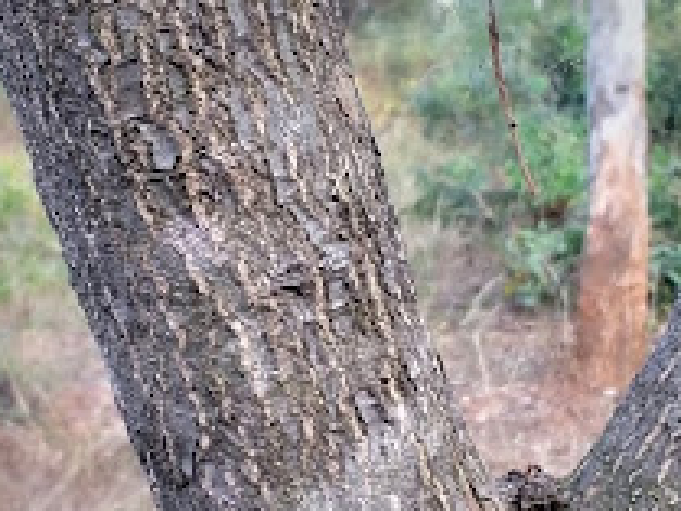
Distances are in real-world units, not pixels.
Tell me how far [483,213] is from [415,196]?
1.84 ft

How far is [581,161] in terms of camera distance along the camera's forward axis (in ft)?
16.1

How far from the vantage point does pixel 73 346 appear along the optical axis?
482 cm

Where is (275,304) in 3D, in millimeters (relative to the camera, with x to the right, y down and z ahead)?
(-52, 40, 895)

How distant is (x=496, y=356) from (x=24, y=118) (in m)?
3.38

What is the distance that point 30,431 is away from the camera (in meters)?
3.81

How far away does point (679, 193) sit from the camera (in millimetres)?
4808

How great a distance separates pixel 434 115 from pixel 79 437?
2.00 meters

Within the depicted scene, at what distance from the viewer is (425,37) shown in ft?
9.04

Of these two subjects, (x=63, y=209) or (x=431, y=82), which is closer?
(x=63, y=209)

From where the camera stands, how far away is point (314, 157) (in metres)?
0.91

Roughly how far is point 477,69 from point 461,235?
1943 millimetres

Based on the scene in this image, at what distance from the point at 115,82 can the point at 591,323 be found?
131 inches

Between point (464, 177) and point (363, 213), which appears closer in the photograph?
point (363, 213)

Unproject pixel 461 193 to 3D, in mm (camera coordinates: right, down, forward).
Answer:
(525, -264, 4921)

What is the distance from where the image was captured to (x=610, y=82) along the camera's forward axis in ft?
13.1

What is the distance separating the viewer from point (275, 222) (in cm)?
89

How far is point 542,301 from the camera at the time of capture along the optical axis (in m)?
4.55

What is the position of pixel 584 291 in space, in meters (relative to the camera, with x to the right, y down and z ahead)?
(0.87, 0.13, 4.02)

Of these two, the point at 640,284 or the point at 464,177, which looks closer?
the point at 640,284

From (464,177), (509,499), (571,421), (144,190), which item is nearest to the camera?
(144,190)

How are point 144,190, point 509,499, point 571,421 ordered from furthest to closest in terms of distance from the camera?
1. point 571,421
2. point 509,499
3. point 144,190

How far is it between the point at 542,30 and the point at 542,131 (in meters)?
0.46
